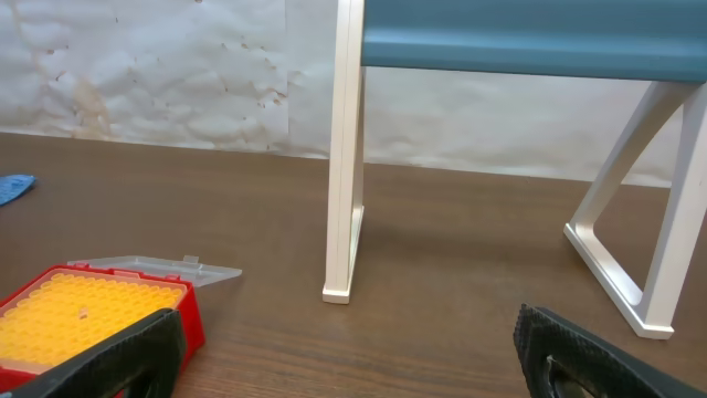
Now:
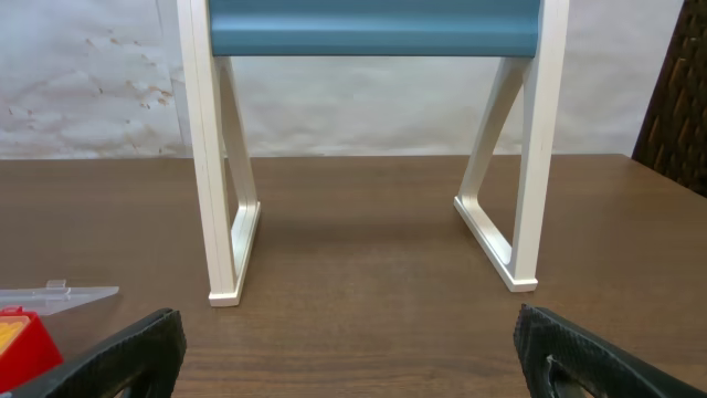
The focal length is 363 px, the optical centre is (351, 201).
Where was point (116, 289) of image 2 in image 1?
[239, 271]
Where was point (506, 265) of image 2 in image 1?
[633, 307]
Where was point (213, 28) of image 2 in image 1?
[366, 39]
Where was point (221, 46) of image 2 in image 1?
[370, 57]
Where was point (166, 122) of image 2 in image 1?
[277, 121]
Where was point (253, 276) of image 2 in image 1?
[361, 278]
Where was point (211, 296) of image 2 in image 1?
[325, 292]
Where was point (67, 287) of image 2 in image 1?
[200, 264]
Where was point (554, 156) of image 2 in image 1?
hidden
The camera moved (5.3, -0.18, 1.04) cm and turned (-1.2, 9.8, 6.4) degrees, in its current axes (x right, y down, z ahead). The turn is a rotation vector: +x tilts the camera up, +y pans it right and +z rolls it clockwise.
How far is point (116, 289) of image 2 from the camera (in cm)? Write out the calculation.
Same point in image 1: (239, 271)
Lens distortion: small
With the camera's turn undone = (239, 271) rotated by (1.2, -9.8, -6.4) degrees = (176, 284)
Disparity in x = 176 - 116 = 60 px
Pixels from centre = 176 - 351 = -175 px
Depth = (focal length * move right - pixels from centre * move ahead) / disparity = (363 * 5.3 - (-175) * 1.04) / 60 = (1923.9 - (-182)) / 60 = 2105.9 / 60 = 35.1 cm
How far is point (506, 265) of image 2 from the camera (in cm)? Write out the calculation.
Same point in image 1: (633, 307)
Lens distortion: small
With the camera's turn undone = (633, 307) rotated by (1.2, -9.8, -6.4) degrees = (552, 263)
Disparity in x = 552 - 506 = 46 px
Pixels from centre = 552 - 351 = 201 px
Depth = (focal length * move right - pixels from centre * move ahead) / disparity = (363 * 5.3 - 201 * 1.04) / 46 = (1923.9 - 209.04) / 46 = 1714.86 / 46 = 37.3 cm
